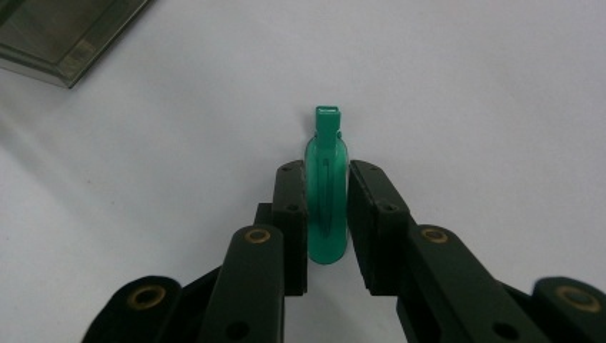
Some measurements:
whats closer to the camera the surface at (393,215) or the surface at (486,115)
The surface at (393,215)

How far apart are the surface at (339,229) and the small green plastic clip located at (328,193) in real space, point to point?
Approximately 1.2 cm

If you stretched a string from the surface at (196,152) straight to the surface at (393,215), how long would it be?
Approximately 7.2 cm

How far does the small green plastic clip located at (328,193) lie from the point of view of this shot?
Approximately 9.3 cm

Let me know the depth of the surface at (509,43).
Approximately 10.7 cm

